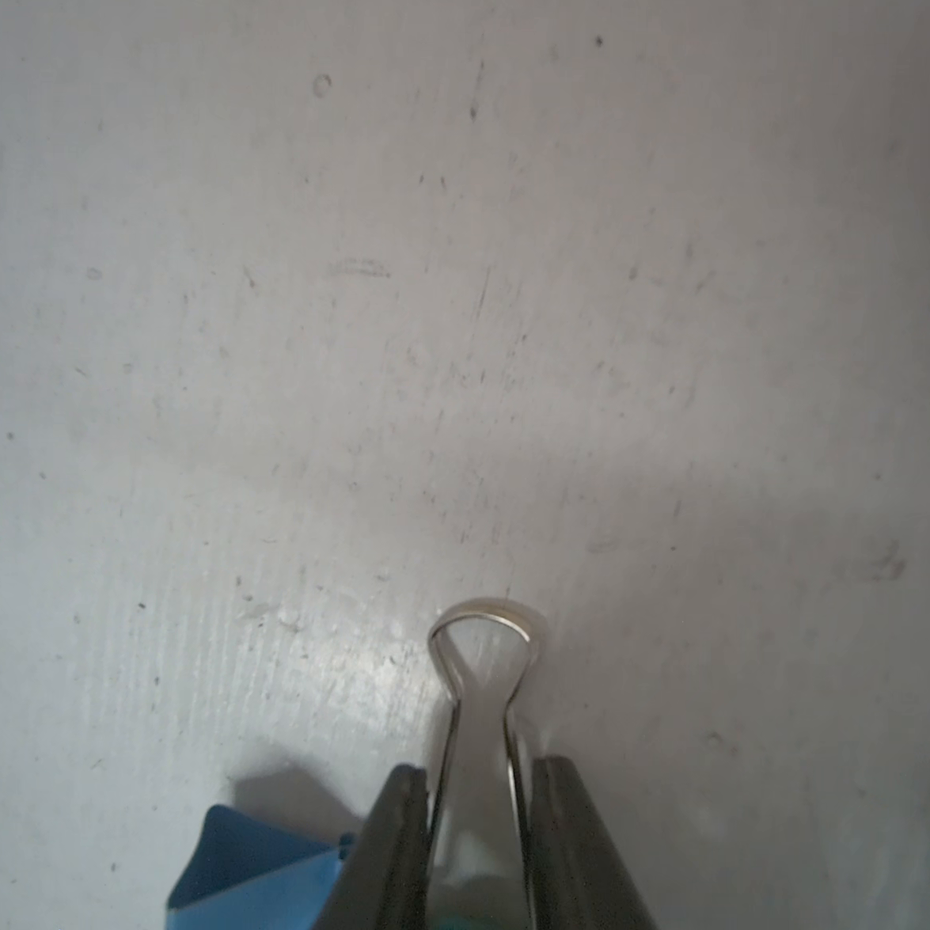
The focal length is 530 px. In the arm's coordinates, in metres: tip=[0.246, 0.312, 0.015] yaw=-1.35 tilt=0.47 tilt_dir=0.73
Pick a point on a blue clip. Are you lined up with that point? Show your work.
Blue clip: pixel (255, 869)
Going straight down, the gripper lands at: (457, 766)
Error right in the image: about -0.038 m
Error up in the image: about -0.022 m
Image right, in the arm's axes = (cos(yaw), sin(yaw)) = (cos(-1.35), sin(-1.35)) = (0.219, -0.976)
Image up, in the arm's axes = (-sin(yaw), cos(yaw)) = (0.976, 0.219)
Move = error right * image right + error up * image up = -0.038 * (0.219, -0.976) + (-0.022) * (0.976, 0.219) = (-0.030, 0.032) m
Target = tip + move = (0.246, 0.312) + (-0.030, 0.032) = (0.216, 0.344) m
Distance to move = sqrt((-0.030)^2 + 0.032^2) = 0.044 m
Lined up (within 0.02 m)? 0.044 >= 0.02, so no
